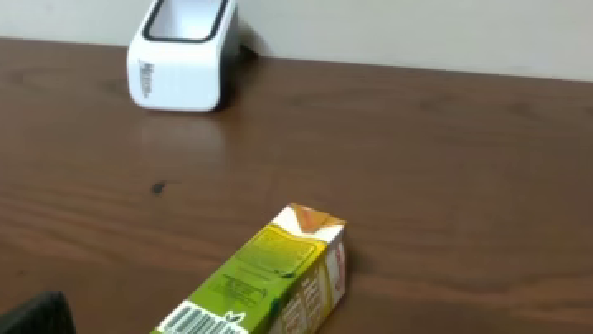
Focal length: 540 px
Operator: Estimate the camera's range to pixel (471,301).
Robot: approx. 31.3 cm
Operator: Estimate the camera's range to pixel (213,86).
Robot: approx. 49.3 cm
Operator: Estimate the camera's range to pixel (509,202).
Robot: approx. 38.7 cm
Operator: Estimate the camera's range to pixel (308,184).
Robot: approx. 41.6 cm
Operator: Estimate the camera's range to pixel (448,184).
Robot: approx. 40.9 cm
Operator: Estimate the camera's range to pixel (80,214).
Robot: approx. 39.4 cm
